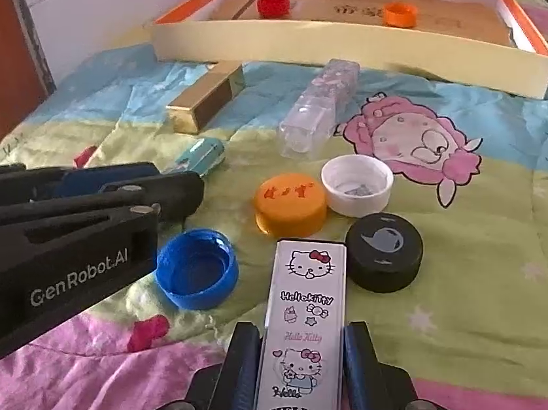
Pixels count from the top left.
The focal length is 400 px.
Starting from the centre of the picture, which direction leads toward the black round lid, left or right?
right
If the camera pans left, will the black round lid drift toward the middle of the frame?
no
